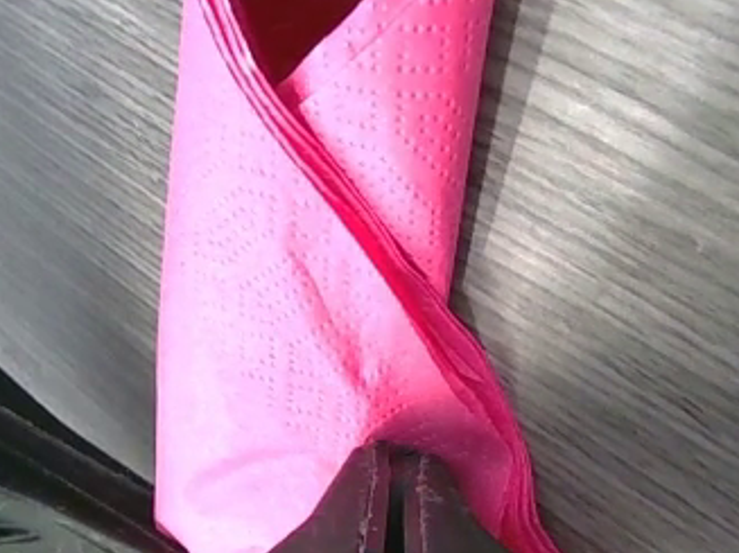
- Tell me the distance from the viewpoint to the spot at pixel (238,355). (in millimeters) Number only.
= 146
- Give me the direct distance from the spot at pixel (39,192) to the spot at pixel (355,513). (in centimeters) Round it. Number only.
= 13
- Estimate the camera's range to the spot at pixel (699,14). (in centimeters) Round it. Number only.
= 10
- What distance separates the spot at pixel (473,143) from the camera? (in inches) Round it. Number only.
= 5
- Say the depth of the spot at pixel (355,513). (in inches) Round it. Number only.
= 4
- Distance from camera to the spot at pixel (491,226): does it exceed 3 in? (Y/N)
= Y
